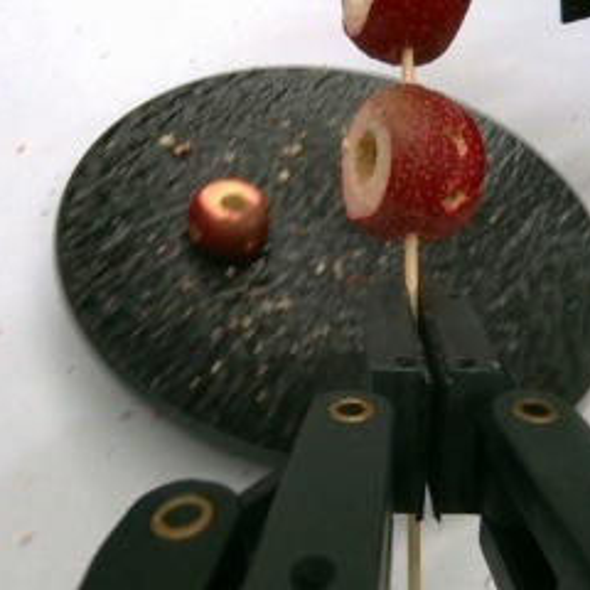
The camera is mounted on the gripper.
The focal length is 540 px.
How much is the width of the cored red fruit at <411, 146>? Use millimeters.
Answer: 25 millimeters
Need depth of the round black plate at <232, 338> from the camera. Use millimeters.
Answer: 173 millimeters
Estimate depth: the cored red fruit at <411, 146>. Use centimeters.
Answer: 8.1 centimeters
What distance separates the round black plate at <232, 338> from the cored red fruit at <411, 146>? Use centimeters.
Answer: 11.1 centimeters
